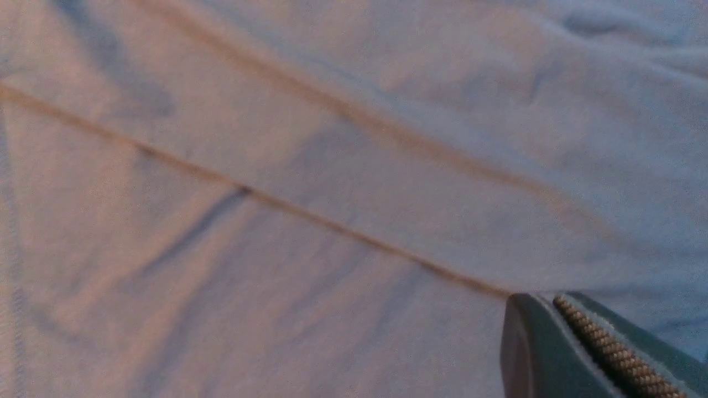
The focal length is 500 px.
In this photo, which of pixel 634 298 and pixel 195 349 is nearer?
pixel 195 349

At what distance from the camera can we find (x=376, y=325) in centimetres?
26.7

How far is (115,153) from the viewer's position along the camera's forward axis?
0.823 ft

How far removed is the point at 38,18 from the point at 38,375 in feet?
0.571

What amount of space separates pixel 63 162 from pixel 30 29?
2.76 inches

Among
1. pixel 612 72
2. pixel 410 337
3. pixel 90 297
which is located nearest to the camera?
pixel 90 297

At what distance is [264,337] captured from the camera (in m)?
0.254

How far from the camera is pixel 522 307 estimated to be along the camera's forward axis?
107 millimetres

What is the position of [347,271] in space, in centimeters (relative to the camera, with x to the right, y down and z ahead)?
(-0.4, 3.6, 26.7)

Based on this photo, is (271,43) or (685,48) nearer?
(271,43)

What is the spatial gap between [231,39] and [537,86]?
0.182 m

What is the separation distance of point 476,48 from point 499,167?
0.072 m

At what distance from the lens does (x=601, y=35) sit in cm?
31.2

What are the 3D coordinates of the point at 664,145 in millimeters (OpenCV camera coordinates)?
(197, -38, 322)

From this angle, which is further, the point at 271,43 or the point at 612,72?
the point at 612,72

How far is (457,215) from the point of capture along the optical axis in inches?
11.20

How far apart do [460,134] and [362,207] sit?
74mm

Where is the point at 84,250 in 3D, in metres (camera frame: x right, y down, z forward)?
(-0.131, 0.022, 0.242)

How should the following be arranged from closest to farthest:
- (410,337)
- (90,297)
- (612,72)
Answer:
(90,297) → (410,337) → (612,72)

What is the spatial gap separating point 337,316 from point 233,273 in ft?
0.191

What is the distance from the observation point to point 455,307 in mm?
277

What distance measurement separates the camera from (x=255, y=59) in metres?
0.273

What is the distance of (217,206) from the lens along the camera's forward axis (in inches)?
10.16
